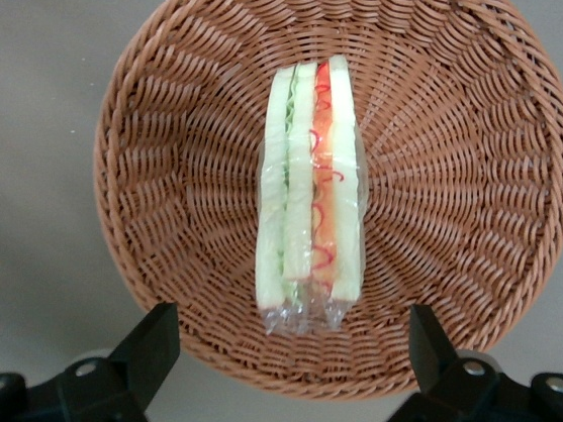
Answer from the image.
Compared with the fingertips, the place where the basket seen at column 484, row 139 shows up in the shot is higher.
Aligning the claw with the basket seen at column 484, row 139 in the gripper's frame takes 12.2 centimeters right and 6.5 centimeters up.
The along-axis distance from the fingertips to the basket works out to 11.8 centimeters.
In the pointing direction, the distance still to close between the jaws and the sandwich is 3.7 centimeters.
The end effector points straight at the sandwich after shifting 0.4 centimeters right and 4.5 centimeters up.
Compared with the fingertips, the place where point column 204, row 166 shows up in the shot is higher.
